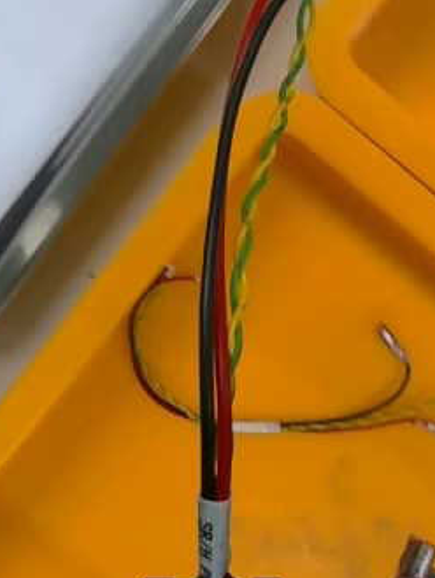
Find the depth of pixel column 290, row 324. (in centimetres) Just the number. 32.2
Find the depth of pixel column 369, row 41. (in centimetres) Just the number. 29.0
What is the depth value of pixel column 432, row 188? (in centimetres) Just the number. 24.2
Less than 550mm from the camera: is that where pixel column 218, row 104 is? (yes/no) Yes.
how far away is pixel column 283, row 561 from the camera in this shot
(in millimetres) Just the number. 353
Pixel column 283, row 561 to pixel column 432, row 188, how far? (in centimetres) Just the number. 21.0
